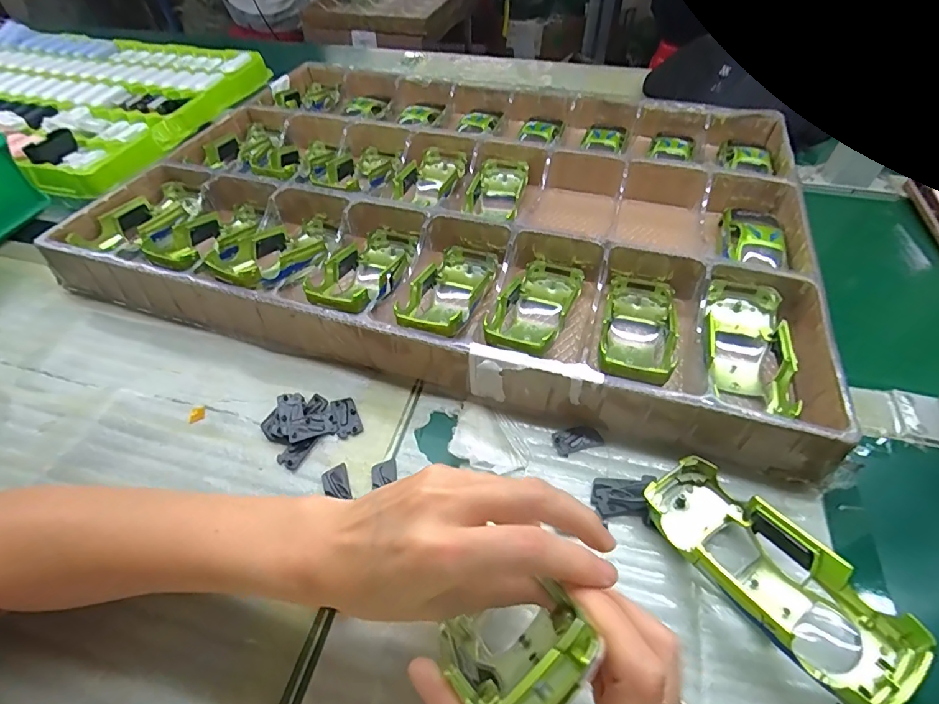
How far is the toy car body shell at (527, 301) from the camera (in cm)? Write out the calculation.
Opposite edges: (553, 263), (510, 349)
Real size ~ 7.9 cm
Size in pixels = sqrt((553 - 510)**2 + (349 - 263)**2) = 96 px
Focal length ~ 450 px
Distance from the camera = focal length * real size / size in pixels = 450 * 7.9 / 96 = 37.0 cm
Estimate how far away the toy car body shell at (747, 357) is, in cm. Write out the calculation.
Opposite edges: (755, 285), (770, 413)
Real size ~ 9.8 cm
Size in pixels = sqrt((770 - 755)**2 + (413 - 285)**2) = 129 px
Distance from the camera = focal length * real size / size in pixels = 450 * 9.8 / 129 = 34.2 cm
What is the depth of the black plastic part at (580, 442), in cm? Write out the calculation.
Opposite edges: (554, 447), (598, 432)
Real size ~ 3.3 cm
Size in pixels = sqrt((598 - 554)**2 + (447 - 432)**2) = 46 px
Distance from the camera = focal length * real size / size in pixels = 450 * 3.3 / 46 = 32.3 cm
